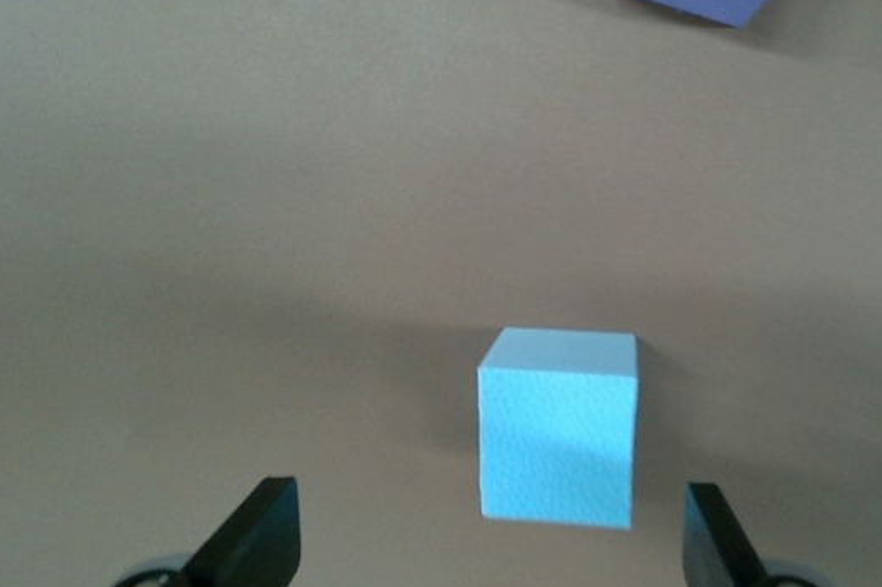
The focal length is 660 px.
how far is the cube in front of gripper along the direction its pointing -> Estimated 7.5 centimetres.
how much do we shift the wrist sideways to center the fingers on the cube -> Approximately 1.9 centimetres right.
